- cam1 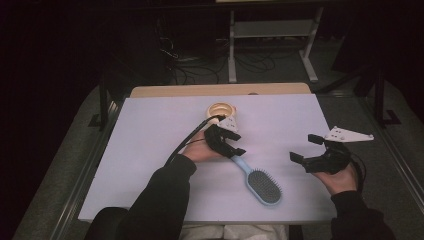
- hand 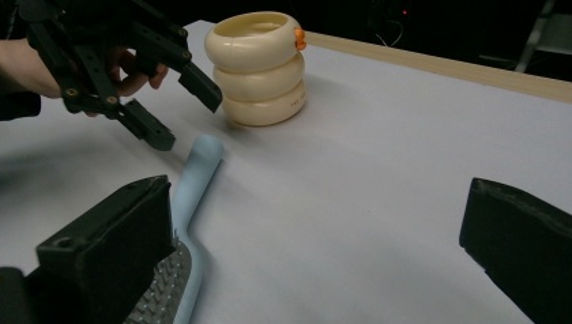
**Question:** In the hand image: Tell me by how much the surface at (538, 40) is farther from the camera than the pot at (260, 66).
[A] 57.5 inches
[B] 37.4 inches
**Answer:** [B]

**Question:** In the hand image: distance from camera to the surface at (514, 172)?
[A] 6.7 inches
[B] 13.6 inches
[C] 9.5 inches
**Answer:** [C]

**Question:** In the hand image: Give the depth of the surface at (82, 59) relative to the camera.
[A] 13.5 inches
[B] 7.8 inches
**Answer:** [B]

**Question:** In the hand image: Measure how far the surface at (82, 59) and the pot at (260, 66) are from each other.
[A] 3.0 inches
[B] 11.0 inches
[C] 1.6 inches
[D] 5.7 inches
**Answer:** [D]

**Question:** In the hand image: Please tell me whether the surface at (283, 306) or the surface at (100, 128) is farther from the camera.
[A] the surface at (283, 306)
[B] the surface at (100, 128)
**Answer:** [B]

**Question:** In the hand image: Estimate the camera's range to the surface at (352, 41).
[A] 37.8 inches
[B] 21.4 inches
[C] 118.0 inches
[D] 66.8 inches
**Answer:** [B]

